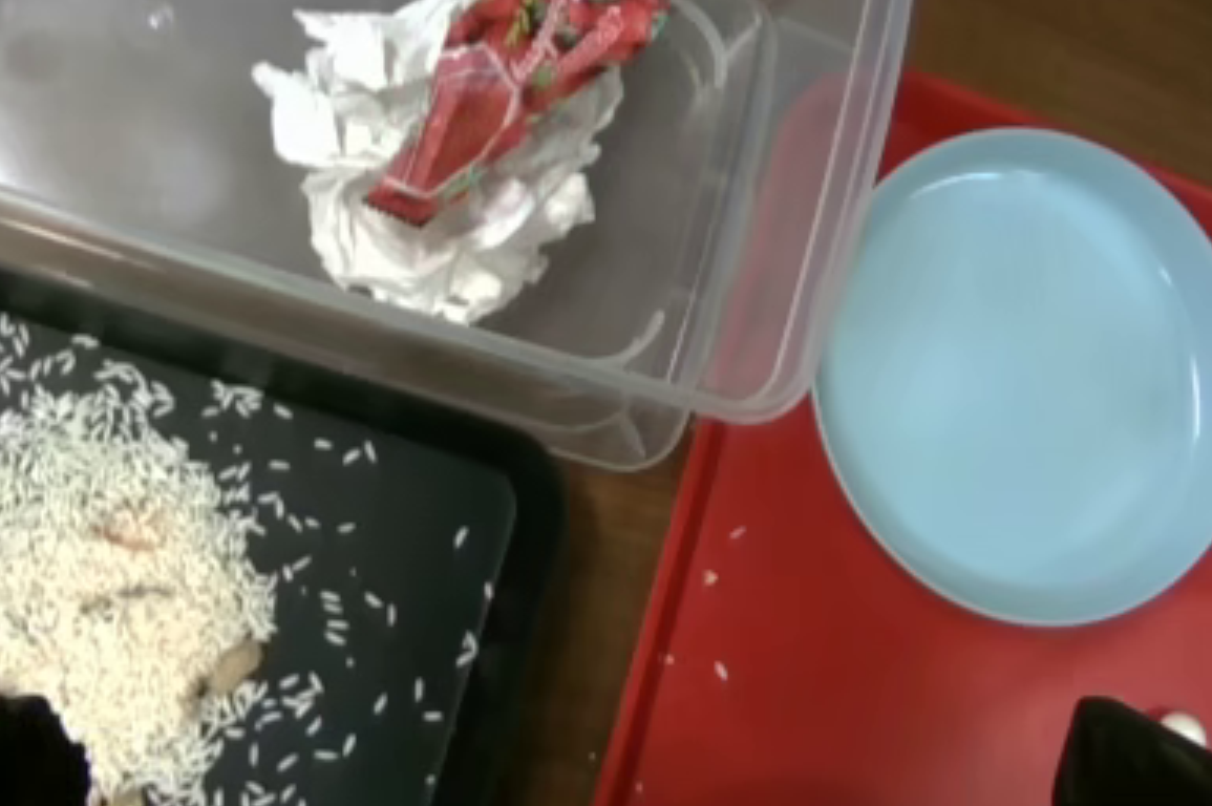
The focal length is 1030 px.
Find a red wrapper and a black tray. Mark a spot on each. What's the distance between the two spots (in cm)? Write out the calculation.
Red wrapper: at (565, 20), depth ≈ 34.5 cm
Black tray: at (413, 470), depth ≈ 34.4 cm
Offset in the image plane ≈ 16.0 cm
Depth offset = 34.5 - 34.4 = 0.1 cm
Straight-line distance = √(offset in the image plane² + depth offset²) = √(16.0² + 0.1²) = 16.0 cm
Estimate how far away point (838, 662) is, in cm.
36.6
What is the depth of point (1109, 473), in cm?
39.4
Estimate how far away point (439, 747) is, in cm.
33.5
